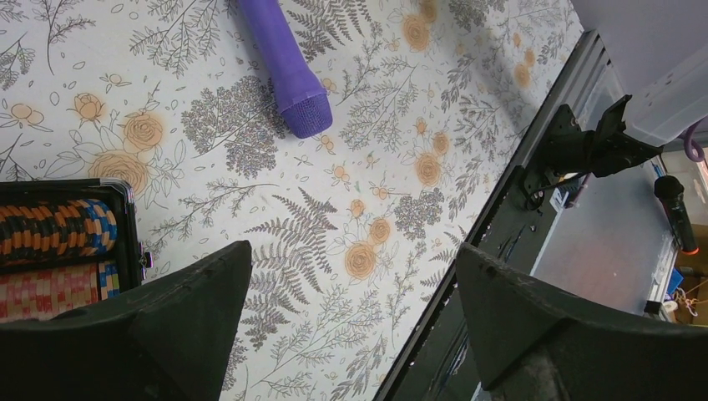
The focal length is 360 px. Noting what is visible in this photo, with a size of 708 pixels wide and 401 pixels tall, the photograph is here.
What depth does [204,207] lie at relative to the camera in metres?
0.31

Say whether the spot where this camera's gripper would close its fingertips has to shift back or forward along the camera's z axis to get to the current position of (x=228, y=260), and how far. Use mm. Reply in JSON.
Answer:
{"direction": "back", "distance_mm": 27}

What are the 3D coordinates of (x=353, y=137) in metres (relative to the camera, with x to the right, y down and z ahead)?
(-0.002, -0.073, 0.395)

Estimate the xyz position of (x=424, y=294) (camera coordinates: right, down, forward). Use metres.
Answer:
(0.085, 0.111, 0.441)

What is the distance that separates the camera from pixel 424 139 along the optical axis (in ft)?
1.48

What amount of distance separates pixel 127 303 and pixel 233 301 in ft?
0.16

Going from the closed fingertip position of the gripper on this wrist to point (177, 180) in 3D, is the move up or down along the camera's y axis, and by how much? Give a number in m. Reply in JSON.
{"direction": "up", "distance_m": 0.039}

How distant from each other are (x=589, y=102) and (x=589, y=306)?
2.423 ft

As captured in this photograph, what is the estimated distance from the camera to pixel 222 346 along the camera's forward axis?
0.385 ft

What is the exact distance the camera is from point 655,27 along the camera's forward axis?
0.65 metres

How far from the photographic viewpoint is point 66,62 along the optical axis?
0.26 meters

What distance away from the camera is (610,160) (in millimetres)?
484

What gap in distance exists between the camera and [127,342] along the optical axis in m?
0.07

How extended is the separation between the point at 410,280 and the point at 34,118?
37.6 cm

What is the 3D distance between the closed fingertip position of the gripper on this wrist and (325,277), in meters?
0.23

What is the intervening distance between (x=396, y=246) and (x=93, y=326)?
0.37 metres

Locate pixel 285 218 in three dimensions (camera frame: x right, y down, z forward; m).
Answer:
(-0.068, 0.014, 0.350)

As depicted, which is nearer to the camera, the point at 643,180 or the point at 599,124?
the point at 599,124

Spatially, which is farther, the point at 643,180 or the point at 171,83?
the point at 643,180

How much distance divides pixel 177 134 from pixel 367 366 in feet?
0.99

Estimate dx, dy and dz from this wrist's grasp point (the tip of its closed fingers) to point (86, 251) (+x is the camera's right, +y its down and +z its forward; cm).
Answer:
(-17.9, 1.3, 9.0)

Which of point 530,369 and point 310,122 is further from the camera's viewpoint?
point 310,122

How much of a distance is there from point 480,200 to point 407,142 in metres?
0.15

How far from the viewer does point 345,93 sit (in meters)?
0.39

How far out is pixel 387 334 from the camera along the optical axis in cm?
41.0

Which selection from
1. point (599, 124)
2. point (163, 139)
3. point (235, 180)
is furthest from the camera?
point (599, 124)

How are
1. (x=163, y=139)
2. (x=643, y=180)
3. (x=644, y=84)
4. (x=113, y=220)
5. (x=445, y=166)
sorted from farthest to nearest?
1. (x=643, y=180)
2. (x=644, y=84)
3. (x=445, y=166)
4. (x=163, y=139)
5. (x=113, y=220)
